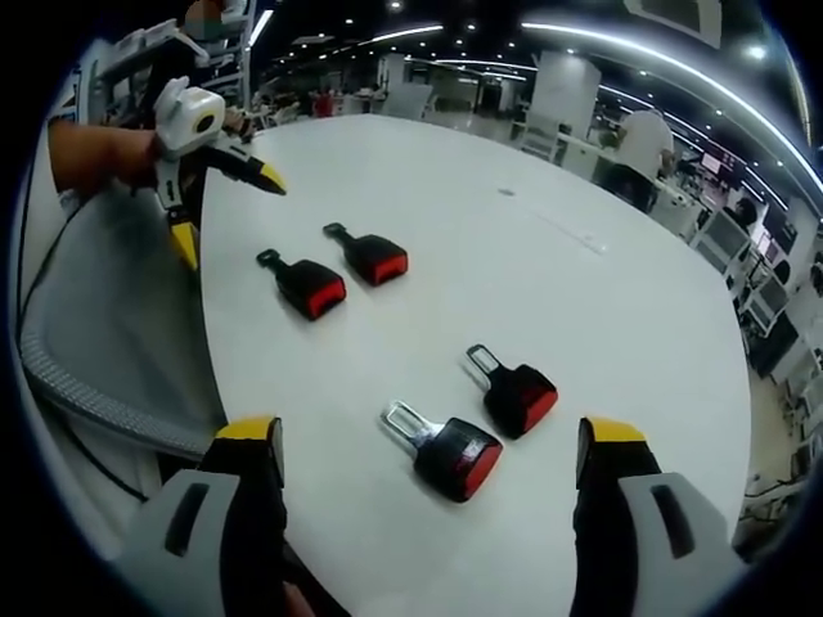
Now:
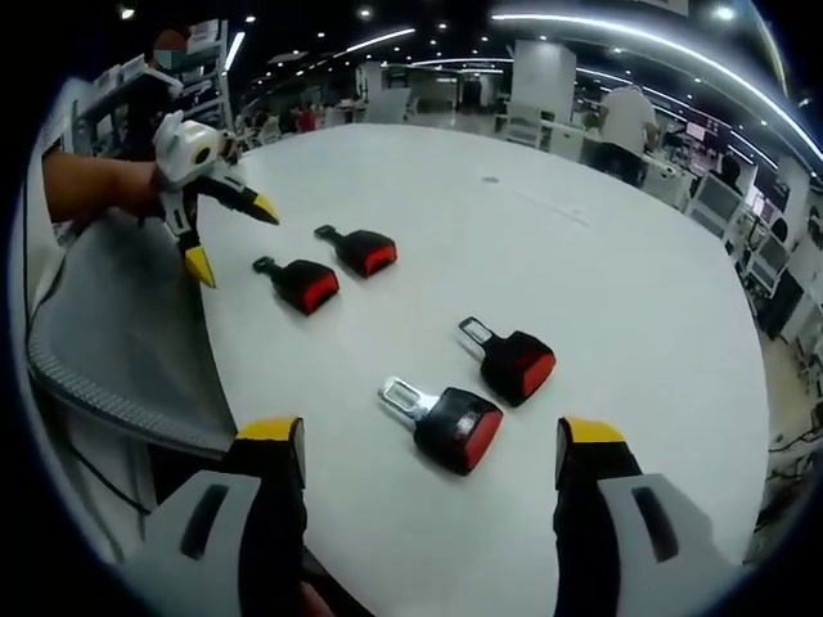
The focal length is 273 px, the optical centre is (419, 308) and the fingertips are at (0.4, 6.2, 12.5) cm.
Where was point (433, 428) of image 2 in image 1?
[434, 456]
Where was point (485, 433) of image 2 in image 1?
[484, 466]
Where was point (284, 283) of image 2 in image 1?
[289, 284]
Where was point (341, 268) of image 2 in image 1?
[349, 272]
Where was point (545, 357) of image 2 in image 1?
[549, 394]
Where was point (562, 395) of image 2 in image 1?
[562, 427]
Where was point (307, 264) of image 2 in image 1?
[315, 265]
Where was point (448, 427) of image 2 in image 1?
[450, 456]
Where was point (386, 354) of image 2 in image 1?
[391, 372]
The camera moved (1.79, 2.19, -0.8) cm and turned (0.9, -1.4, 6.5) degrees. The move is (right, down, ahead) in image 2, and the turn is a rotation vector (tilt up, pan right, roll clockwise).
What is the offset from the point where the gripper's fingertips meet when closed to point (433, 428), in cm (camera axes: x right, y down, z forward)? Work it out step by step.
Match in image 1: (434, 456)
Lens distortion: too large to triangulate
Depth by eye ≈ 17.3 cm
Right of the camera ≈ 0.9 cm
Down from the camera ≈ 8.2 cm
From the fingertips = (right, down, depth) − fingertips = (0.9, 8.2, 17.3) − (0.4, 6.2, 12.5) = (0.5, 2.0, 4.8) cm
Between the fingers? no
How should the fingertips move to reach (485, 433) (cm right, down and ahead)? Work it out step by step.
Match in image 1: (484, 466)
Lens distortion: too large to triangulate
Depth by eye ≈ 16.8 cm
Right of the camera ≈ 4.5 cm
Down from the camera ≈ 8.6 cm
From the fingertips = (right, down, depth) − fingertips = (4.5, 8.6, 16.8) − (0.4, 6.2, 12.5) = (4.1, 2.4, 4.3) cm
Between the fingers? no
